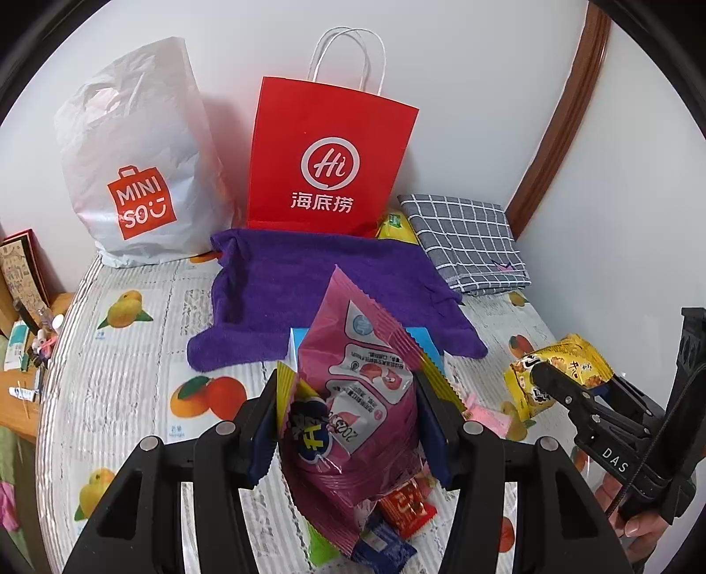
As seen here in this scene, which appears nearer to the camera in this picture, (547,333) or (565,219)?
(547,333)

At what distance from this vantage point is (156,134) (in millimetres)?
201

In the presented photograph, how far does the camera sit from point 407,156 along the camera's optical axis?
0.480 m

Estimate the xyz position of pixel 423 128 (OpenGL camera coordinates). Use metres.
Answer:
(0.151, 0.351, -0.437)

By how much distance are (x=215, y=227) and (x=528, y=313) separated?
24.85 inches

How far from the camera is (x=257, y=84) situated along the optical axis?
0.301 metres

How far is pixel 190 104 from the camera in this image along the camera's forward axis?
0.698ft

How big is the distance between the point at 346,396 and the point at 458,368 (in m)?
0.312

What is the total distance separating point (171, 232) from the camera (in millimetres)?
308

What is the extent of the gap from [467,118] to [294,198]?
16.25 inches

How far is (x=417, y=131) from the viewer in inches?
17.29

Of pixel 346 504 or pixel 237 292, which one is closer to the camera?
pixel 346 504

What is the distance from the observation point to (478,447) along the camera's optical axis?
63 mm

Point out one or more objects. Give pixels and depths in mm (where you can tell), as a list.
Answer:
- smaller yellow-edged packet (293,408): 87 mm
- pink packet (357,397): 85 mm
- purple towel (321,285)

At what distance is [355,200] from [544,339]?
46.4 centimetres

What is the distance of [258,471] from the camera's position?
2.65 inches

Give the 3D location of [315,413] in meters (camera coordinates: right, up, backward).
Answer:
(-0.010, -0.035, -0.083)
